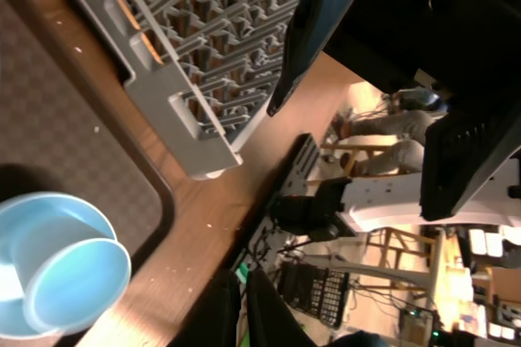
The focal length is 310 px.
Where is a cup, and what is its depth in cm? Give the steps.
Position in the image: (72, 264)
Endpoints: (61, 215), (85, 327)
Size in the image = √((85 - 61)² + (327 - 215)²) = 115 px
Physical size ≈ 9.5 cm
Depth = focal length · physical size / size in the image = 310 · 9.5 / 115 = 25.6 cm
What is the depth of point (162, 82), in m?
0.342
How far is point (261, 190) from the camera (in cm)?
56.6
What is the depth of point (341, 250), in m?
2.210
